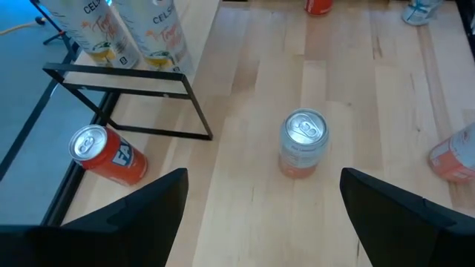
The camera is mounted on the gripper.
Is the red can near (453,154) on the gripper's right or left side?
right

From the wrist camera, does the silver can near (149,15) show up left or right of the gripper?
left

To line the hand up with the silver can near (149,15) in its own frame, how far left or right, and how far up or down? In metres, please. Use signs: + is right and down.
[-0.100, -0.087]

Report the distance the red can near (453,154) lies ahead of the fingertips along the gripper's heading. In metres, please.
0.215

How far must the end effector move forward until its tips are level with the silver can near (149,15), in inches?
6.5

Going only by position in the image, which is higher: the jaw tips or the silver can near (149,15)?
the silver can near (149,15)

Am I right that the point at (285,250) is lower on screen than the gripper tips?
yes

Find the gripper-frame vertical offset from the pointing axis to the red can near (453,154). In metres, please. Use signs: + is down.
0.085

